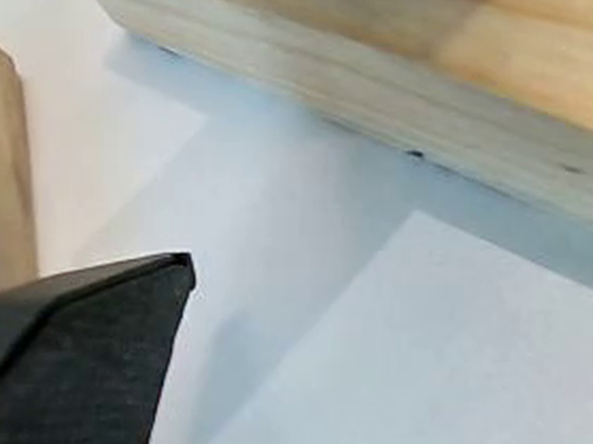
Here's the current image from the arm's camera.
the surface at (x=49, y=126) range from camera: 13.6 centimetres.
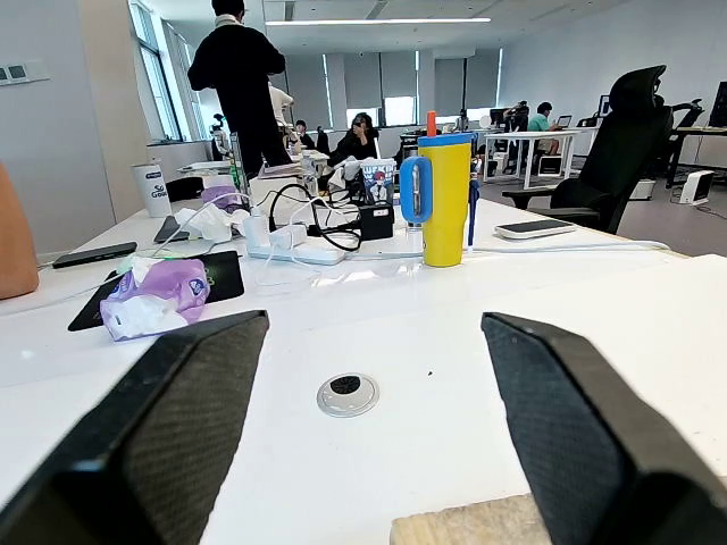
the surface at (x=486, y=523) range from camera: 17.0 centimetres.
